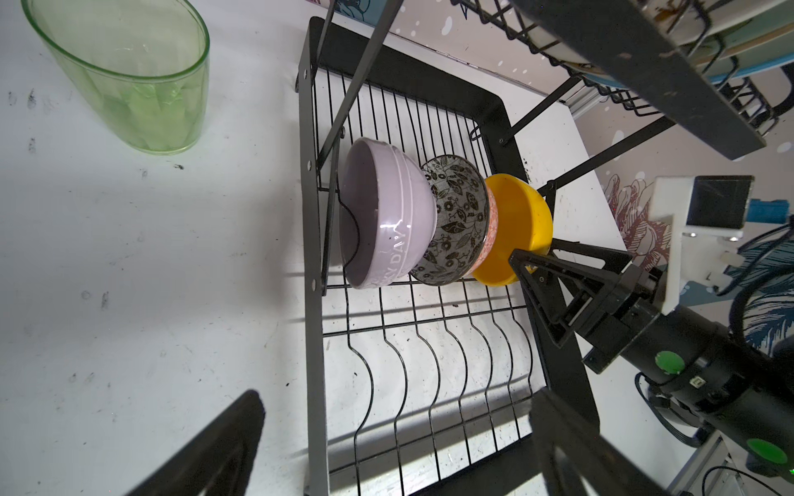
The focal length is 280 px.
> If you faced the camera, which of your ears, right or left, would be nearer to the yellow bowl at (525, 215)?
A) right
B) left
B
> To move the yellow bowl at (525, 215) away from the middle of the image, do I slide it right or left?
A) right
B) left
A
